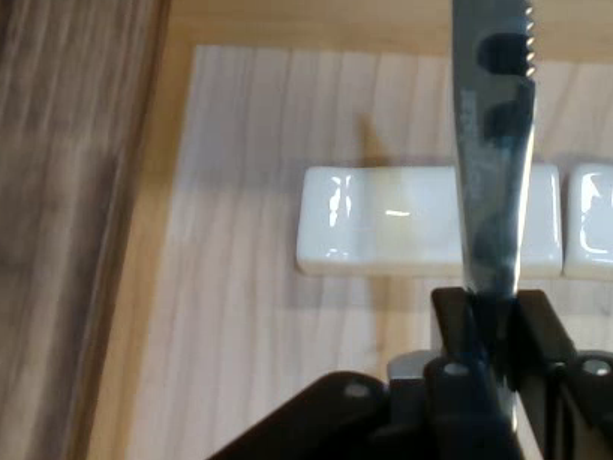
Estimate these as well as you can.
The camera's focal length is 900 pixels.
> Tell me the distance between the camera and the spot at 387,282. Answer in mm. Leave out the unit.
377
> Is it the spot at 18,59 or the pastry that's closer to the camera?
not in frame
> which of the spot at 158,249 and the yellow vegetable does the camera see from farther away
not in the image
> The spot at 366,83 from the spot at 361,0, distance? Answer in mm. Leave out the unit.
54
